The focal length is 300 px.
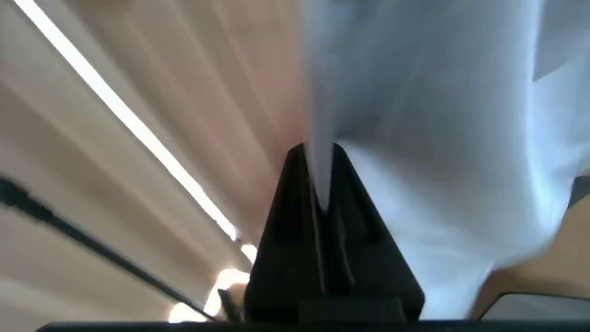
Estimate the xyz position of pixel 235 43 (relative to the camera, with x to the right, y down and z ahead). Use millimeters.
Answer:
(-122, -258, 641)

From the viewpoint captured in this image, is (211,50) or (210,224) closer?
(211,50)

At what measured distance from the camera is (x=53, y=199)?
1.943ft

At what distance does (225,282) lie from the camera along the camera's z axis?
107.5 centimetres

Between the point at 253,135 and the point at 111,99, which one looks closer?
the point at 111,99

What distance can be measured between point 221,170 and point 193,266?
0.397 m

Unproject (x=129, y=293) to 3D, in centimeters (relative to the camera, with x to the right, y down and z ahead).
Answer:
(-46.7, 37.0, 85.1)

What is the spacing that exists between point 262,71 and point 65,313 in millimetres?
766

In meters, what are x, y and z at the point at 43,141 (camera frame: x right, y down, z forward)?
(-0.462, -0.042, 0.552)

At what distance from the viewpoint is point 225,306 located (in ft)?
3.351

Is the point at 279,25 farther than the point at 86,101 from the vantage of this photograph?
Yes

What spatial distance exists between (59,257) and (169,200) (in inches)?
10.29

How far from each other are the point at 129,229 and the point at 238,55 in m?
0.498

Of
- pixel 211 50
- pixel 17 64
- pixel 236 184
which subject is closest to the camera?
pixel 17 64

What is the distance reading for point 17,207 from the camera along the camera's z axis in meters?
0.390

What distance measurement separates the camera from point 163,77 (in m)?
0.578

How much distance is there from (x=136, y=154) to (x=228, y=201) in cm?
27.6

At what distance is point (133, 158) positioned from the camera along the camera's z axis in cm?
62.1

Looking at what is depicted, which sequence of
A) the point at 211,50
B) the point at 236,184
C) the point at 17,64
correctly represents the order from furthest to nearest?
the point at 236,184 → the point at 211,50 → the point at 17,64

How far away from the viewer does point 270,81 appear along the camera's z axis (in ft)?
2.409

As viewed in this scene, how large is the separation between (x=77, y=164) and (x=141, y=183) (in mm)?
127

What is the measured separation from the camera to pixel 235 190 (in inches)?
32.14

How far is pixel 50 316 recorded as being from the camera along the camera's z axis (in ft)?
2.372
